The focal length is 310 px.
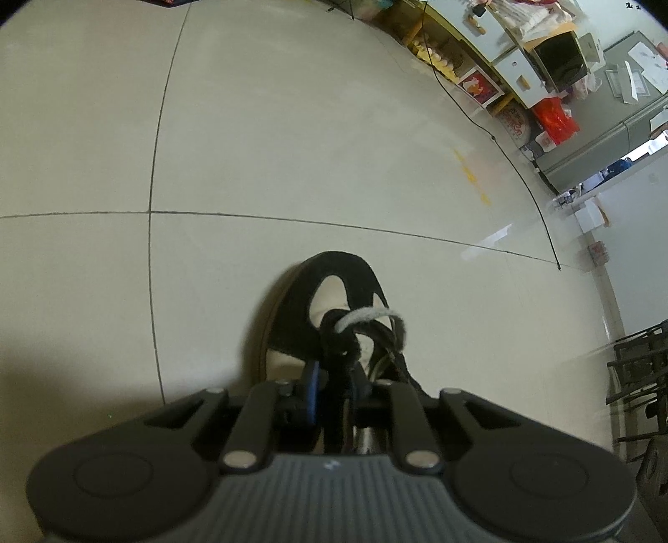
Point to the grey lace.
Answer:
[368, 315]

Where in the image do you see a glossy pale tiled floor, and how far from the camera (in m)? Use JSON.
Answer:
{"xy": [292, 146], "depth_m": 0.306}

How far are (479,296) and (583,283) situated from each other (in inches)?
54.63

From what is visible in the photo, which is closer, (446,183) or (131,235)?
(131,235)

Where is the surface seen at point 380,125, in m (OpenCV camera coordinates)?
(0.082, -0.273, 0.447)

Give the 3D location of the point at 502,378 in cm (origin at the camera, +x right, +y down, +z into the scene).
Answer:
(24.2, 11.8, 38.0)

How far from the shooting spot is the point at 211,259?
0.21 m

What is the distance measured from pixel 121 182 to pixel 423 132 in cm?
55.1

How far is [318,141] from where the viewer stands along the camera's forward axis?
33.4cm

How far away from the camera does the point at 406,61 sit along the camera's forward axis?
79.9 cm

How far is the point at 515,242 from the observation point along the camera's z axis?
632 mm

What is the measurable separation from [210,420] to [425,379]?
0.25 meters

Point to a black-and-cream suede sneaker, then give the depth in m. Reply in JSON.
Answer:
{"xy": [330, 318], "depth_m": 0.180}

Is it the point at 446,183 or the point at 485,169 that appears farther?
the point at 485,169

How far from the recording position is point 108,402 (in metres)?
0.14

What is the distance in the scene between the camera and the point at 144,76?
0.23 m

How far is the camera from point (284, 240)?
25.5 centimetres

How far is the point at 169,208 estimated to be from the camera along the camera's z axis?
205mm

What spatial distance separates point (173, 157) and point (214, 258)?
0.10 m

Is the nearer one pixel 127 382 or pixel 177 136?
pixel 127 382
